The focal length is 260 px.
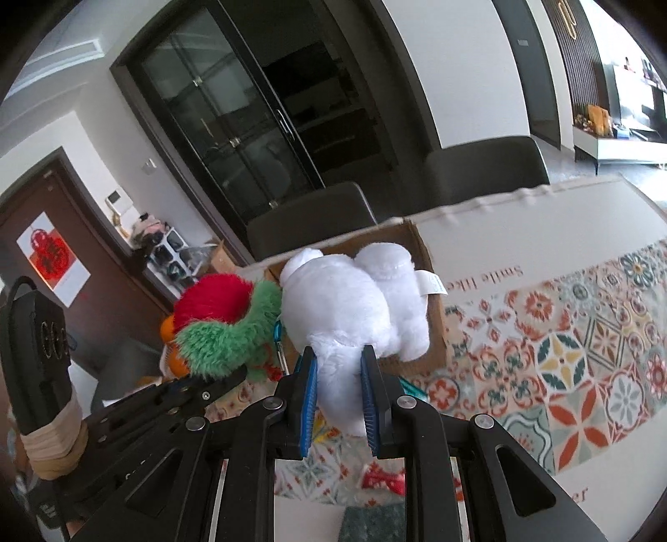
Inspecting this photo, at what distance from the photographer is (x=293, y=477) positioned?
0.29 meters

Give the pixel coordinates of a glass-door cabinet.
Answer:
[234, 124]

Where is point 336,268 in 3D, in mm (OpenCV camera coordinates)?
(0, -9, 129)

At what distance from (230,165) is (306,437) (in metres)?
1.74

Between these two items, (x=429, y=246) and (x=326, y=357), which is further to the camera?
(x=429, y=246)

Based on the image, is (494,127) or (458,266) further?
(494,127)

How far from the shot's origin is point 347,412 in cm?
10.3

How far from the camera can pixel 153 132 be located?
43.38 inches

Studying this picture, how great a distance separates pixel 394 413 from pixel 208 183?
1843 millimetres

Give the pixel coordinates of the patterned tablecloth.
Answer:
(584, 358)

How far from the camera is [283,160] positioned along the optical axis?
55.02 inches

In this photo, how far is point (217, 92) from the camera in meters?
1.06

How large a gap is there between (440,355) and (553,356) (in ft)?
0.58

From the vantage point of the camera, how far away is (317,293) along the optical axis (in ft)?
0.39

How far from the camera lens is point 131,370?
667 millimetres

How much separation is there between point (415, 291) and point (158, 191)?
78.31 inches

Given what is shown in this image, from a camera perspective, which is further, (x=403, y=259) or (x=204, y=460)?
(x=403, y=259)

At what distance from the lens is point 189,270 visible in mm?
1694

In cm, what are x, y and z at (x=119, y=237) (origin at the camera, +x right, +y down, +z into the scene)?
(-162.8, -37.2, 137.3)
